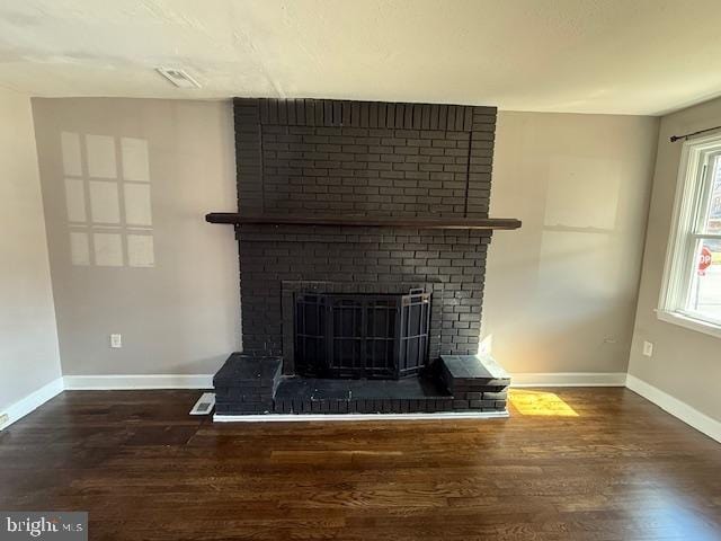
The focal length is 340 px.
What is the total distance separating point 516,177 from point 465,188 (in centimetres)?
43

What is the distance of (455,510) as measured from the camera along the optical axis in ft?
5.45

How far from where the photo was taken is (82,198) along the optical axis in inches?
99.8

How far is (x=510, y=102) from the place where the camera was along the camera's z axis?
7.93 feet

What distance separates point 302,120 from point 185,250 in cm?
134

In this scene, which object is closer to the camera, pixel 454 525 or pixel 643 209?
pixel 454 525

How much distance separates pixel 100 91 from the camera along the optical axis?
234cm

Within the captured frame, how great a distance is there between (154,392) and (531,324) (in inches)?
123

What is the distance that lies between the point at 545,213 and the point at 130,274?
3318mm

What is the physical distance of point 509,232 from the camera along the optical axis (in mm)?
2750

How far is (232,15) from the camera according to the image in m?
1.41

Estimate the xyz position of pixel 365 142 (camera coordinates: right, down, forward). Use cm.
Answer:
(4, -96, 255)

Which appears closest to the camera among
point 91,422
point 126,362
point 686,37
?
point 686,37

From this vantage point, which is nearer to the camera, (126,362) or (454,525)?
(454,525)

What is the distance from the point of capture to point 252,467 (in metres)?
1.93

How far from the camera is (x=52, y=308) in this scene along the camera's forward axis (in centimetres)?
263

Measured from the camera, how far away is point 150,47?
1.69 metres

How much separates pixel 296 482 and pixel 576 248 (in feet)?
8.76

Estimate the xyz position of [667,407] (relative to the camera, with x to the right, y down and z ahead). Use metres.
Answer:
(2.33, 1.04, 2.58)

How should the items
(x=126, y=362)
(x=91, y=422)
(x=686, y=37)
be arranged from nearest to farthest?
1. (x=686, y=37)
2. (x=91, y=422)
3. (x=126, y=362)

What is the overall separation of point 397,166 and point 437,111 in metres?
0.49

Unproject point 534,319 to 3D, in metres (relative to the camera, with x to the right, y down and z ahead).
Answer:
(1.47, 0.41, 2.88)

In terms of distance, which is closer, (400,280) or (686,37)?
(686,37)
